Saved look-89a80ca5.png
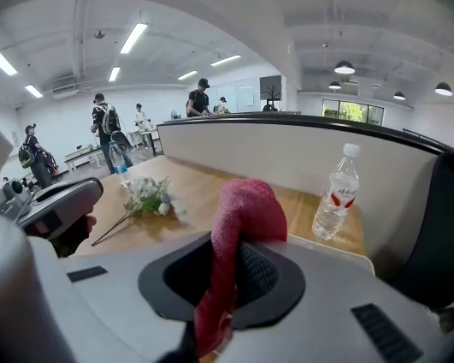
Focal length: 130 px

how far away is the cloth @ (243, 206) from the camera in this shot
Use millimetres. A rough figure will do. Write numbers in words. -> Ninety-seven millimetres
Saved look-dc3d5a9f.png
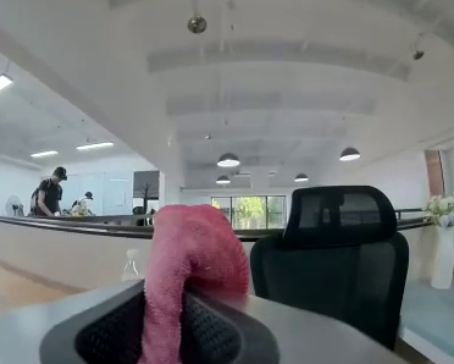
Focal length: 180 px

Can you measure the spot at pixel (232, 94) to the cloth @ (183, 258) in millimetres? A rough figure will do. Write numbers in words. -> Four thousand two hundred sixty-nine millimetres
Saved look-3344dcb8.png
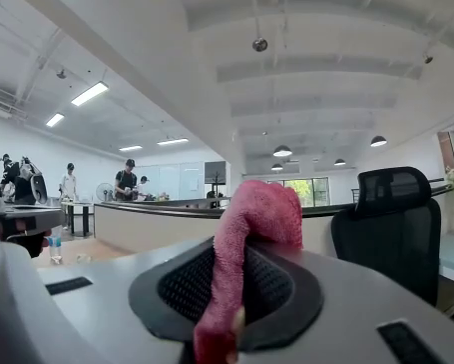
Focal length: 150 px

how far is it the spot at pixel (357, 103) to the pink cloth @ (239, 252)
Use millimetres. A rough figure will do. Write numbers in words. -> Five thousand three hundred fifty-one millimetres
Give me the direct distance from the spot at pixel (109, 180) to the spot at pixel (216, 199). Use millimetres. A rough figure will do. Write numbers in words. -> Four thousand eight hundred forty-one millimetres
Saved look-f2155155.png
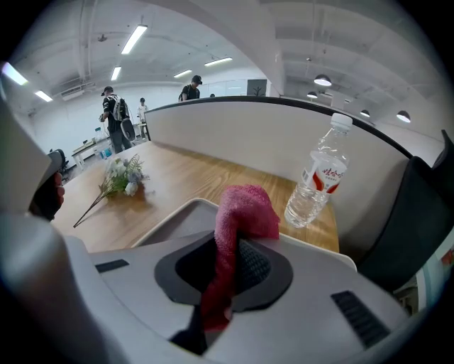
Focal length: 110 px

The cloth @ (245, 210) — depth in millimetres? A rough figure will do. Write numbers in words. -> Ninety-five millimetres
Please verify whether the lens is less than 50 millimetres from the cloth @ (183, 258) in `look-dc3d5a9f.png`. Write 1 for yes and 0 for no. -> 0
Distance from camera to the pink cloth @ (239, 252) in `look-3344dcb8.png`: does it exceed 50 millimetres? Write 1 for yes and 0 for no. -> 1
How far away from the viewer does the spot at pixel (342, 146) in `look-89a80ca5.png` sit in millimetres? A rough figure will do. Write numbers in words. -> Two hundred ninety-three millimetres
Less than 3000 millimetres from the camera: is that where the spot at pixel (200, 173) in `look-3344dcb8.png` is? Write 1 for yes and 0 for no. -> 0
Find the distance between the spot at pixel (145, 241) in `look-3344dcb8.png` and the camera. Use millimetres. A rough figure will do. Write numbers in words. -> Seven hundred forty-eight millimetres
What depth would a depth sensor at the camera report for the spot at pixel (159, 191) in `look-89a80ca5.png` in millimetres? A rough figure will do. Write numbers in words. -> Three hundred seventy-nine millimetres
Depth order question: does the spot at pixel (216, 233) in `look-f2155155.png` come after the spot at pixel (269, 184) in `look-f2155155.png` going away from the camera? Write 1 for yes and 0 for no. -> 0
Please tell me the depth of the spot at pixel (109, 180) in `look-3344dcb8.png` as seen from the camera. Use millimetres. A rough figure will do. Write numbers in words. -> Five thousand two hundred thirty-four millimetres
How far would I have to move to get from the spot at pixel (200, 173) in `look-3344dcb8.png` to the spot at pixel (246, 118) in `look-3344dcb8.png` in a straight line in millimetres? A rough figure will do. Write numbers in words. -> Two thousand four hundred sixty-four millimetres
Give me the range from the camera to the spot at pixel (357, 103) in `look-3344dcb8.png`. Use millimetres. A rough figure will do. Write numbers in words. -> Three thousand one hundred seventy-one millimetres
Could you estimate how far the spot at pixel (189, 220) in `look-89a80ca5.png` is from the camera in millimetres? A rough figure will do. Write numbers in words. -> Three hundred seventy-two millimetres
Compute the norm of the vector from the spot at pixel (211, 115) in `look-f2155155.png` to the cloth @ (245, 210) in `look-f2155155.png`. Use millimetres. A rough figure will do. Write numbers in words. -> Four hundred eleven millimetres
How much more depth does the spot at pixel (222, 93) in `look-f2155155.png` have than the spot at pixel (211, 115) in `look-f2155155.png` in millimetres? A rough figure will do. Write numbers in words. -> Three thousand seven hundred thirty-six millimetres
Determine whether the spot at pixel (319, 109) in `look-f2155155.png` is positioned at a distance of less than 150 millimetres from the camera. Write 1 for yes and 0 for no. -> 0
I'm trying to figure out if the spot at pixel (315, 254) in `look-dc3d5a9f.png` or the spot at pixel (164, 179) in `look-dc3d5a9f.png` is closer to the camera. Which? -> The spot at pixel (315, 254) in `look-dc3d5a9f.png`
